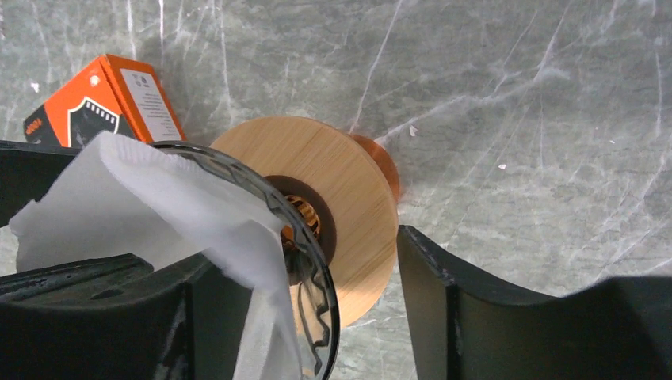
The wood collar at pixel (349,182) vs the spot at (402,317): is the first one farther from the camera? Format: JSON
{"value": false}

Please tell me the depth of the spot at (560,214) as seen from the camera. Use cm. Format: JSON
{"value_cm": 27.0}

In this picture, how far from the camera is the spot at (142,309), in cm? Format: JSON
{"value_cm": 6.3}

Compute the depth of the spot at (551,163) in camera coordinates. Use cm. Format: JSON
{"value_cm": 26.4}

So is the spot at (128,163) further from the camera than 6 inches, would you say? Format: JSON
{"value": false}

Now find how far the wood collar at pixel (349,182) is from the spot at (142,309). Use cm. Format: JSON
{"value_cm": 11.3}

